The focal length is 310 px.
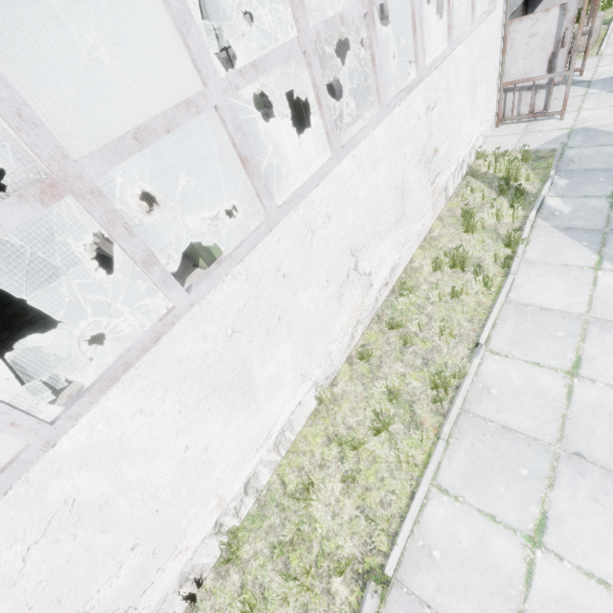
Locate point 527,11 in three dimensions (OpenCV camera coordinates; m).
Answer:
(6.18, -8.27, 8.58)

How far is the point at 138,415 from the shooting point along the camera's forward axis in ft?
8.34

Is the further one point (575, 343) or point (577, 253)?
point (577, 253)

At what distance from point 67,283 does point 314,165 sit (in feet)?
38.0

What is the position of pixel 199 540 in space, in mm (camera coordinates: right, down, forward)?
(-1196, 2622, 3432)

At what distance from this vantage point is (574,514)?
297 cm

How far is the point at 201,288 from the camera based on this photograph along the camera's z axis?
9.07 ft

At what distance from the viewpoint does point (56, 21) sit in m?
12.4

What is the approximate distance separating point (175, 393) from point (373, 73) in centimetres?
456

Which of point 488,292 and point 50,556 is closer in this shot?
point 50,556

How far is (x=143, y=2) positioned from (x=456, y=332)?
22725 millimetres

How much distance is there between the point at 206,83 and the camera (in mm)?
2400

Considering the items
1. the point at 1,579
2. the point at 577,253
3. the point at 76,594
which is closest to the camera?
the point at 1,579

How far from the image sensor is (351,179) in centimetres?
407

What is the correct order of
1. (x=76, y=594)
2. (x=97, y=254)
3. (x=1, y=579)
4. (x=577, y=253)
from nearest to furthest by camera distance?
(x=1, y=579) < (x=76, y=594) < (x=577, y=253) < (x=97, y=254)

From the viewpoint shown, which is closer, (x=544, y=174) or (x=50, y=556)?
(x=50, y=556)

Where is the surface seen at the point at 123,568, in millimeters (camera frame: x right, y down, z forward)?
(-1653, 2360, 2762)

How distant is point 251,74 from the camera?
2.66 meters

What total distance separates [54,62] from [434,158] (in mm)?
18956

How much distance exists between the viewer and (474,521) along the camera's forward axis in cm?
318

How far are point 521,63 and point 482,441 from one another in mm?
9425

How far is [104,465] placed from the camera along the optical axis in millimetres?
2424

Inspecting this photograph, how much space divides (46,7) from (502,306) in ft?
54.8
